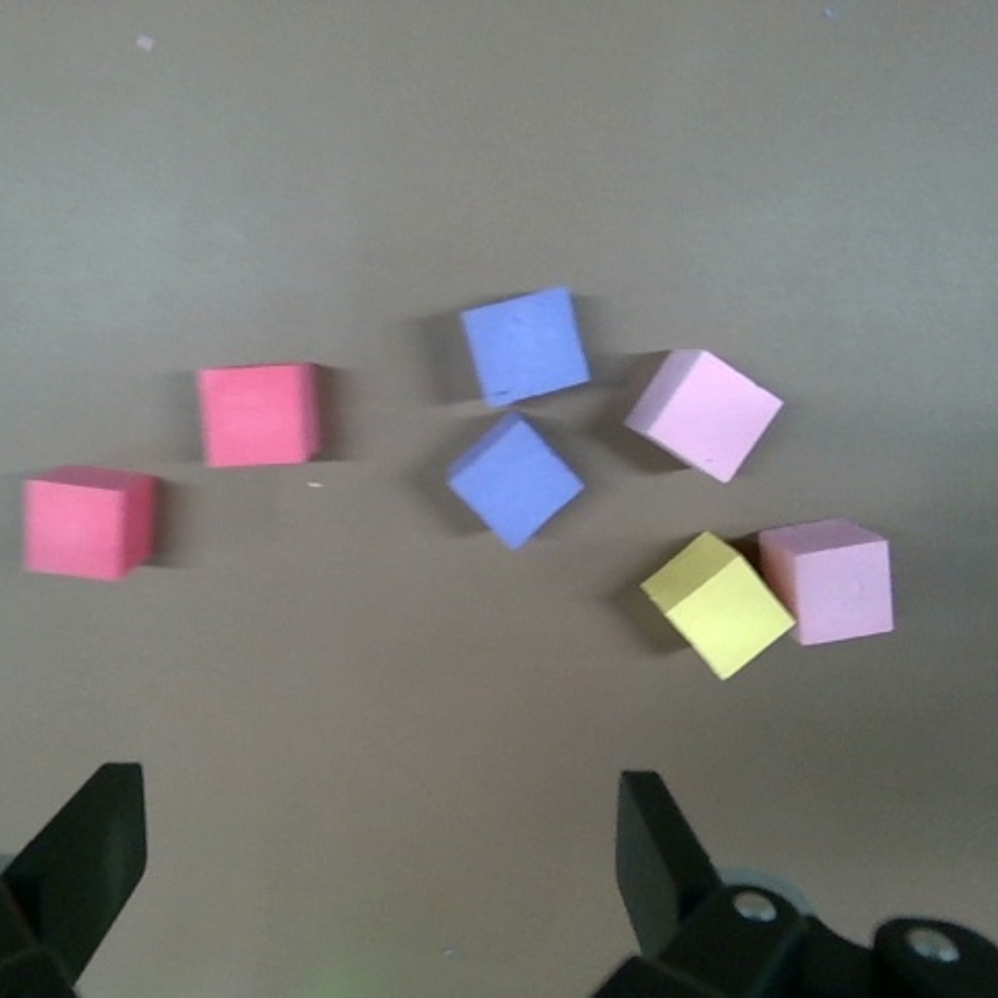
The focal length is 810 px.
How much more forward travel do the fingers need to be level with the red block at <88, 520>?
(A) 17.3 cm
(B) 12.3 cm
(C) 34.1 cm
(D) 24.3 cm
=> (C)
